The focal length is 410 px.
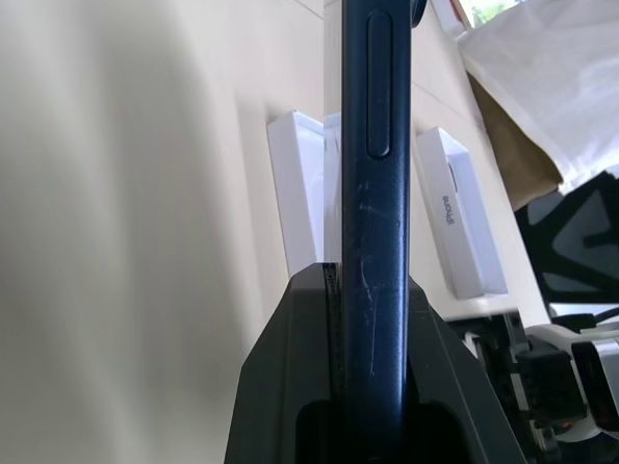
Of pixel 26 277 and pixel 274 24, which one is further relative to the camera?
pixel 274 24

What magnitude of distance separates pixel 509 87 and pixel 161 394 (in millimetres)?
718

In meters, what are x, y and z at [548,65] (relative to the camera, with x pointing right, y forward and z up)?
(0.376, 0.643, 0.263)

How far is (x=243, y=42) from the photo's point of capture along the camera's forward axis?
222 mm

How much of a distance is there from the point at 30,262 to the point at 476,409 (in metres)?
0.119

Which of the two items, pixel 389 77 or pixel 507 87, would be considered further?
pixel 507 87

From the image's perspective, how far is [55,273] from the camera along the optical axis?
119 mm

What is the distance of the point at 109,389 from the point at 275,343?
0.262 feet

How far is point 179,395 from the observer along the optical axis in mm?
137

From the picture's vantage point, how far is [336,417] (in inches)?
2.35

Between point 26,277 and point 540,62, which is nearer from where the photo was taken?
point 26,277

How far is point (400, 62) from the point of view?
0.201 feet

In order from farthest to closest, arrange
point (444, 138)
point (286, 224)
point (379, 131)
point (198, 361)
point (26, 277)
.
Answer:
point (444, 138)
point (286, 224)
point (198, 361)
point (26, 277)
point (379, 131)

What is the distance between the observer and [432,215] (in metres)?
0.384

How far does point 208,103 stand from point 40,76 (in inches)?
2.83

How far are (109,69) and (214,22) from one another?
0.251 feet

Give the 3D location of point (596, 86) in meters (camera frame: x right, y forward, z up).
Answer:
(0.437, 0.621, 0.221)

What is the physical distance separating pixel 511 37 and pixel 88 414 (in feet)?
2.565

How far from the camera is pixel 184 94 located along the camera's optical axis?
0.180m

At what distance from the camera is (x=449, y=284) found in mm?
370

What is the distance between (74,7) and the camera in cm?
14.7

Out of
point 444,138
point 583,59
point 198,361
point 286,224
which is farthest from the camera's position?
point 583,59

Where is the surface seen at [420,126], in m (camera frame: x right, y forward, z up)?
(0.114, 0.423, 0.108)
